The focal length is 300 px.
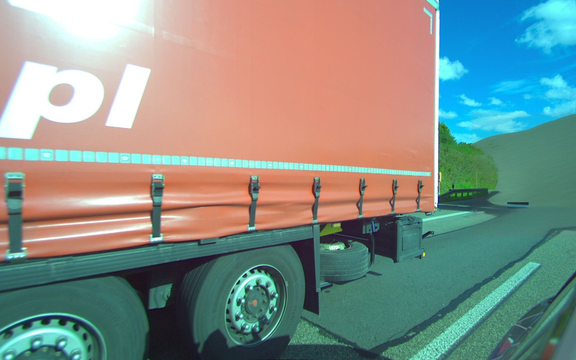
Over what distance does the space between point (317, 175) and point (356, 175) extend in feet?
1.96

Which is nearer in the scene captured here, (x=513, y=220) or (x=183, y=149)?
(x=183, y=149)

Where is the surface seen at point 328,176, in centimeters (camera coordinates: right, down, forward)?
(48, 0, 326)

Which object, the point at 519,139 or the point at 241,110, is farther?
the point at 519,139

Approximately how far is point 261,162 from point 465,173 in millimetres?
40863

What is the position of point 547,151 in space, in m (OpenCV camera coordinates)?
(11.53, -1.06, 13.01)

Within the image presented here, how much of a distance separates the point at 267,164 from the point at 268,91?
53cm

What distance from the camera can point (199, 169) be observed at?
2198mm

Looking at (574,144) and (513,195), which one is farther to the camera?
(574,144)

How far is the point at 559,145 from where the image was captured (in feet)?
39.7

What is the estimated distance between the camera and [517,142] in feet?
42.7

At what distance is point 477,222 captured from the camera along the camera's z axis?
32.7 feet

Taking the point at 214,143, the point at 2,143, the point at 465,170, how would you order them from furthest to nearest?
the point at 465,170 > the point at 214,143 > the point at 2,143

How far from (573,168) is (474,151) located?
4176cm

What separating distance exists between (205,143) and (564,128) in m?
17.1

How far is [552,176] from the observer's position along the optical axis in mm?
12083

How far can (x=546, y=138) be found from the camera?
12.3 metres

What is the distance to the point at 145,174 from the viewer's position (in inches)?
80.9

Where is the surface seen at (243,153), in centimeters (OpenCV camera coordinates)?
(-31, -17, 227)

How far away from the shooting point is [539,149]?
1391 cm

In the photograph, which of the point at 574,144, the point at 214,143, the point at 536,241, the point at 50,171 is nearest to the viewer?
the point at 50,171

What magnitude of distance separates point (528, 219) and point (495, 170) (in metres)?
3.20

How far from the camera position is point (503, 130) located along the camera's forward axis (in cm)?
1370
